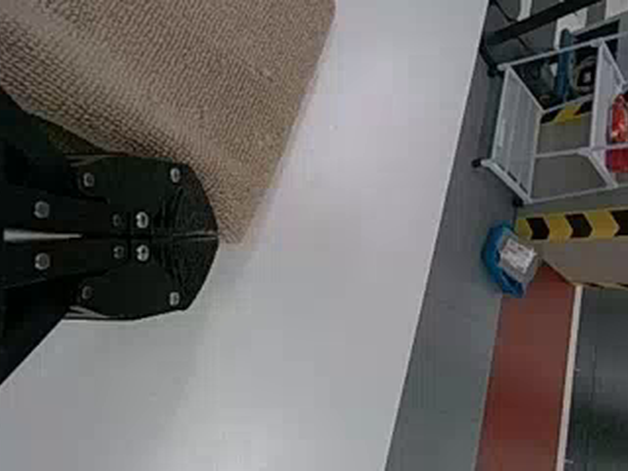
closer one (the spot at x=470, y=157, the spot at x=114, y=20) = The spot at x=114, y=20.
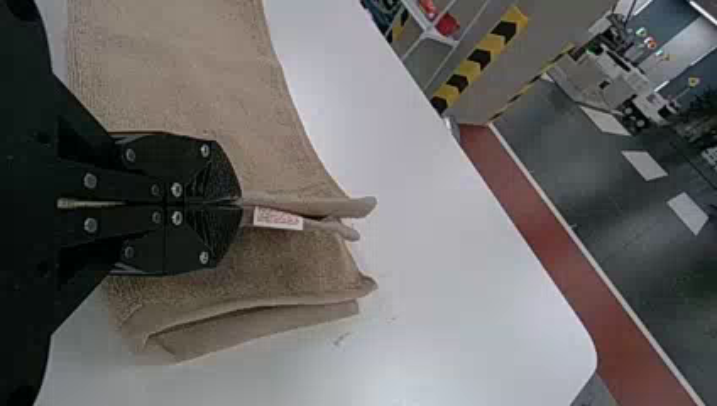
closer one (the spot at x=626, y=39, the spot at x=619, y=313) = The spot at x=619, y=313.
